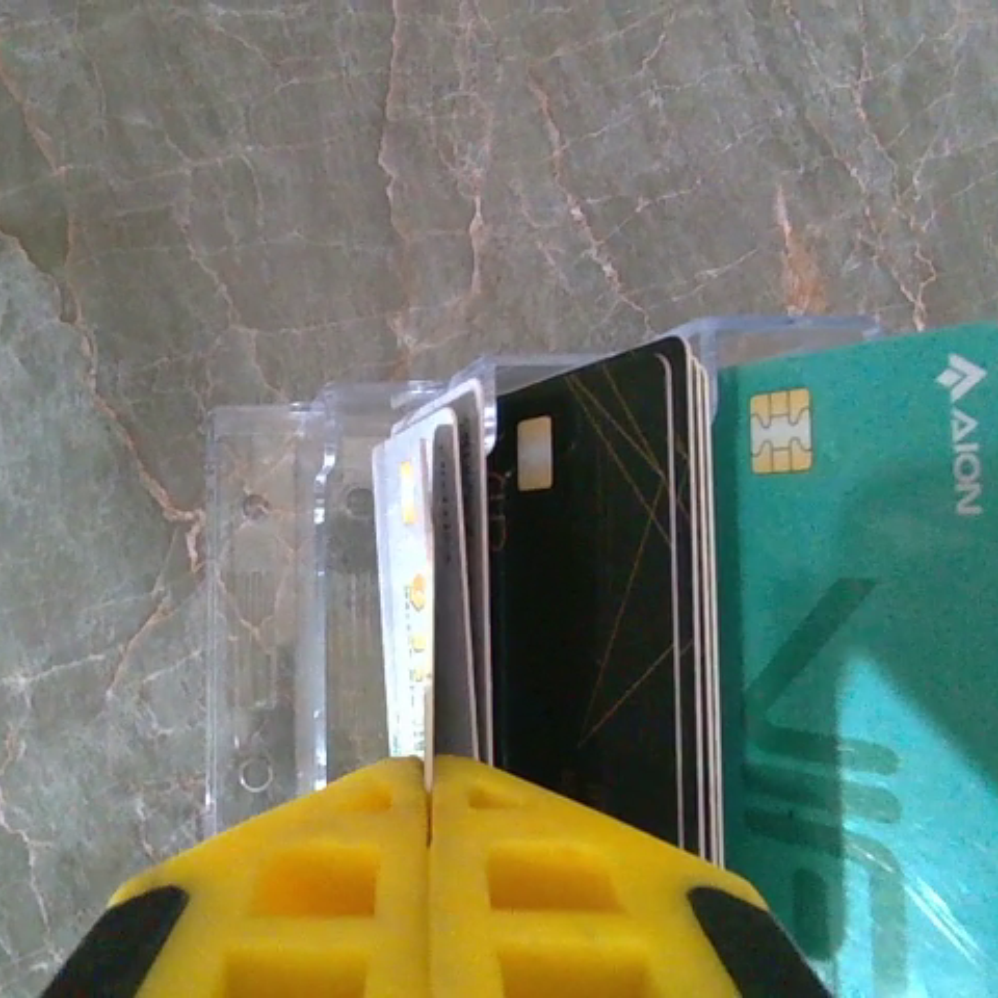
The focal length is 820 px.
Robot, how far are your fingertips from the teal card at (884, 624) (centimeters)?

About 5.8 centimetres.

Please state the horizontal and vertical adjustment that aligns the gripper's axis with the black card at (603, 603). Give it in centimeters.

Right: 2.3 centimetres / up: 1.0 centimetres.

what's the forward distance to the black card at (603, 603) from the fingertips along the gripper's pointing direction
Give it in centimeters.

About 2.5 centimetres.

